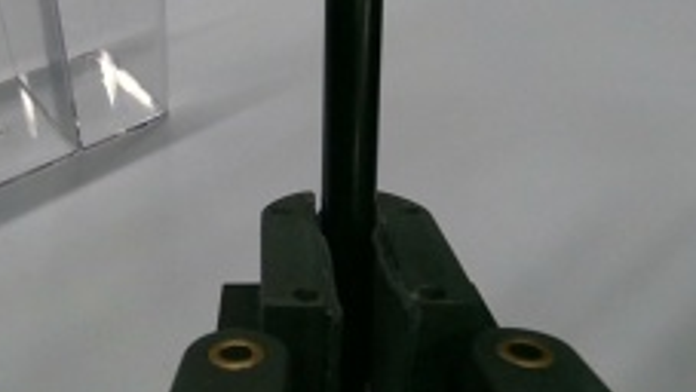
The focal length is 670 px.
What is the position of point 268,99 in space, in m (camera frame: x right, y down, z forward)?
(-0.036, -0.042, 0.291)

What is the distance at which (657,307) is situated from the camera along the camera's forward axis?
24.5 centimetres

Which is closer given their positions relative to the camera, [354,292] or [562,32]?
[354,292]

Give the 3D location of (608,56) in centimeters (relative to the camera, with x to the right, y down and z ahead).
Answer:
(13.1, -7.1, 35.7)

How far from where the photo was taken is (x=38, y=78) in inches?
8.39

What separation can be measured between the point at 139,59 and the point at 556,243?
0.558 feet

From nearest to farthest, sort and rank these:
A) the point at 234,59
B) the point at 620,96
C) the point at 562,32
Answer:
the point at 234,59, the point at 620,96, the point at 562,32

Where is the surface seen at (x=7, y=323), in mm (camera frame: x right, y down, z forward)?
(-106, 40, 195)

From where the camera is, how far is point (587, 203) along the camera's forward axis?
10.90 inches

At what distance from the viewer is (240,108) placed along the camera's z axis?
0.284 meters

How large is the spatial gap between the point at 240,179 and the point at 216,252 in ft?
0.123

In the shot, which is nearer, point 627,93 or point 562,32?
point 627,93

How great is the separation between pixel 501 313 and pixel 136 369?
0.398ft

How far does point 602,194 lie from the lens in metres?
0.282

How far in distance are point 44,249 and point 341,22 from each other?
0.585ft

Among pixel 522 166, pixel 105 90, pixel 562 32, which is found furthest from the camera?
pixel 562 32

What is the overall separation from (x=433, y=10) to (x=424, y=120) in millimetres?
95

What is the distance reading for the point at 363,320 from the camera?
0.085 meters

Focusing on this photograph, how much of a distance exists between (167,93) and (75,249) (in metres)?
0.079

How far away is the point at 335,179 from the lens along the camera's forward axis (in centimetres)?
8.0

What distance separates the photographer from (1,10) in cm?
18.9

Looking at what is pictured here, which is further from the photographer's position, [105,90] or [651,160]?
[651,160]

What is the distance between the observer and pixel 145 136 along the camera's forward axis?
0.863 feet
